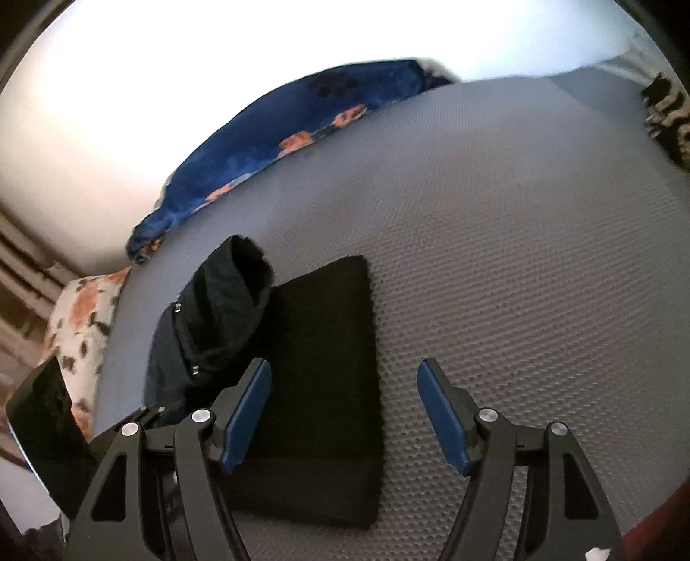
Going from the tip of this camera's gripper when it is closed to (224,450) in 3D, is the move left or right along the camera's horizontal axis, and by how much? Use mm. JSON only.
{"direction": "left", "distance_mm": 36}

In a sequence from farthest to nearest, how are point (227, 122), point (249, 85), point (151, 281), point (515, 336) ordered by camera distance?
1. point (151, 281)
2. point (227, 122)
3. point (249, 85)
4. point (515, 336)

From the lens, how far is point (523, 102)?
24.5 centimetres

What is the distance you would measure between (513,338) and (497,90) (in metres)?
0.401

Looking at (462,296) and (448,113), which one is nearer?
(462,296)

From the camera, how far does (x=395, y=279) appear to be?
211mm

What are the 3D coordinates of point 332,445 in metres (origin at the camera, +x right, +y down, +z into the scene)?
(-0.008, 0.104, 0.162)

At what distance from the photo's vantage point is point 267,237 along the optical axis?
1.063 feet

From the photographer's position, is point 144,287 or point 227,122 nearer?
point 227,122

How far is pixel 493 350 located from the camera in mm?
151

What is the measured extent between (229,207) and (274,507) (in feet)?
1.493

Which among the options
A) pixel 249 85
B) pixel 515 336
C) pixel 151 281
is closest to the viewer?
pixel 515 336

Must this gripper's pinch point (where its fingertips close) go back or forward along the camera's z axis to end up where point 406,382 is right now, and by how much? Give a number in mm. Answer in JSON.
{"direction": "forward", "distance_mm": 39}

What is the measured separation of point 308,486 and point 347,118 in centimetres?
47.5

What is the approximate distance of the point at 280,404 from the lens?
0.633ft

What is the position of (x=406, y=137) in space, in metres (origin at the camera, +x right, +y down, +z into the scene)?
(0.083, -0.206, 0.301)

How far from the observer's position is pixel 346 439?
16.1cm

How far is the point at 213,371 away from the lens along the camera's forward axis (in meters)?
0.195

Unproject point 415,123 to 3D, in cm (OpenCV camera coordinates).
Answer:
(10.1, -23.8, 30.8)

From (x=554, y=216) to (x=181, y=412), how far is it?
34.7 cm

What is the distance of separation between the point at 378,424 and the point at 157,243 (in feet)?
2.280

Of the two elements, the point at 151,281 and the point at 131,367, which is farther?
the point at 151,281

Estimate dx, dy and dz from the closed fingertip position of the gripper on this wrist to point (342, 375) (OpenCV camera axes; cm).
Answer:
(-0.2, 2.2, 5.7)

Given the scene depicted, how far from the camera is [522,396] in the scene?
12.8 cm

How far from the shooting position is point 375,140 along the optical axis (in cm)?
32.7

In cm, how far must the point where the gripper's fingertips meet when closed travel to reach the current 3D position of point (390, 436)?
6.8

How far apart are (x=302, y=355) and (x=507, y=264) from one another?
0.574 feet
